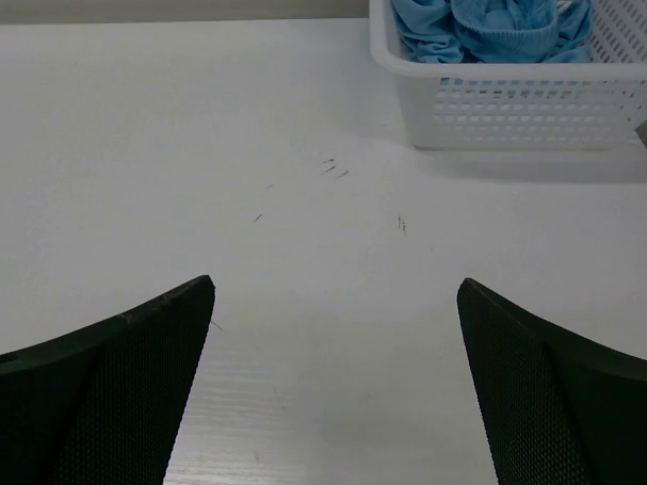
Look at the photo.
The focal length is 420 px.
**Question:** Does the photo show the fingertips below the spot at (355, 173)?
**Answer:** Yes.

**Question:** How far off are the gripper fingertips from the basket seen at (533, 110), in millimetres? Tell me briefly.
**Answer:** It measures 261 mm.

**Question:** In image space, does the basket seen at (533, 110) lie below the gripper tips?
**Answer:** No.

